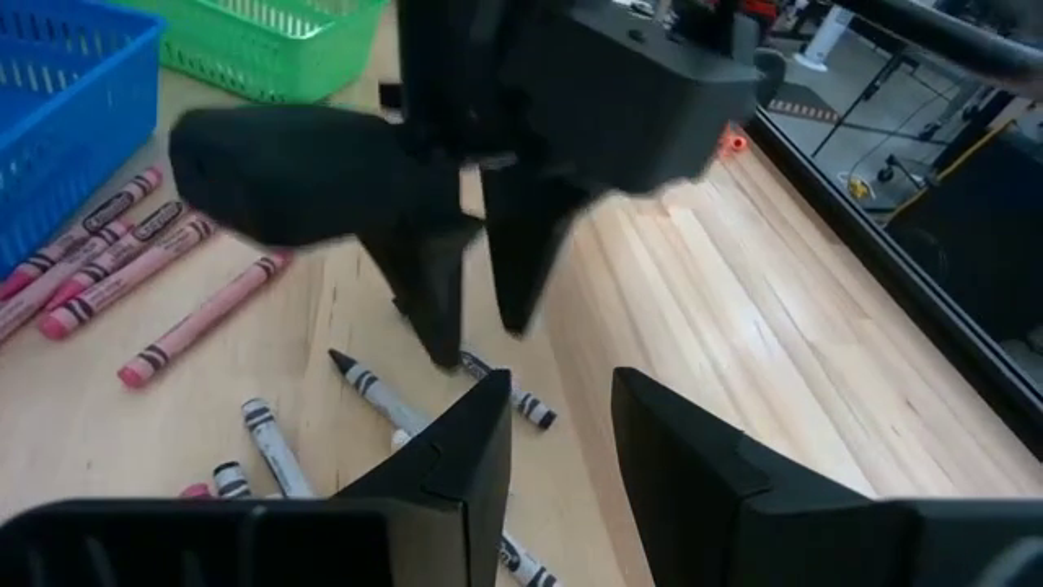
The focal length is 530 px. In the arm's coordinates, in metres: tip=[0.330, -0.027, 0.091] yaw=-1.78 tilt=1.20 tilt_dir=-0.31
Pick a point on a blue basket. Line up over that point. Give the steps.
Blue basket: pixel (77, 43)
Going straight down, the gripper lands at: (471, 570)
Offset right in the image ≈ -0.227 m
Offset up in the image ≈ 0.211 m
Image right, in the arm's axes = (cos(yaw), sin(yaw)) = (cos(-1.78), sin(-1.78)) = (-0.208, -0.978)
Image up, in the arm's axes = (-sin(yaw), cos(yaw)) = (0.978, -0.208)
Move = offset right · image right + offset up · image up = -0.227 · (-0.208, -0.978) + 0.211 · (0.978, -0.208) = (0.254, 0.178) m
New position = tip + move = (0.330, -0.027) + (0.254, 0.178) = (0.584, 0.151) m
Length of the move = √(0.254² + 0.178²) = 0.310 m
Lined up to begin with (within 0.02 m)? 0.310 ≥ 0.02, so no
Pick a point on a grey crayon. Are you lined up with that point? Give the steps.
Grey crayon: pixel (527, 401)
Going straight down, the gripper lands at: (471, 570)
Offset right in the image ≈ 0.017 m
Offset up in the image ≈ 0.067 m
Image right, in the arm's axes = (cos(yaw), sin(yaw)) = (cos(-1.78), sin(-1.78)) = (-0.208, -0.978)
Image up, in the arm's axes = (-sin(yaw), cos(yaw)) = (0.978, -0.208)
Move = offset right · image right + offset up · image up = 0.017 · (-0.208, -0.978) + 0.067 · (0.978, -0.208) = (0.062, -0.031) m
New position = tip + move = (0.330, -0.027) + (0.062, -0.031) = (0.392, -0.058) m
Length of the move = √(0.062² + (-0.031)²) = 0.069 m
Lined up (within 0.02 m)? 0.069 ≥ 0.02, so no
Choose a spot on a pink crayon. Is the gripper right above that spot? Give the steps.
Pink crayon: pixel (225, 300)
Going straight down, the gripper lands at: (471, 570)
Offset right in the image ≈ -0.112 m
Offset up in the image ≈ 0.092 m
Image right, in the arm's axes = (cos(yaw), sin(yaw)) = (cos(-1.78), sin(-1.78)) = (-0.208, -0.978)
Image up, in the arm's axes = (-sin(yaw), cos(yaw)) = (0.978, -0.208)
Move = offset right · image right + offset up · image up = -0.112 · (-0.208, -0.978) + 0.092 · (0.978, -0.208) = (0.113, 0.090) m
New position = tip + move = (0.330, -0.027) + (0.113, 0.090) = (0.443, 0.063) m
Length of the move = √(0.113² + 0.090²) = 0.144 m
Lined up (within 0.02 m)? 0.144 ≥ 0.02, so no
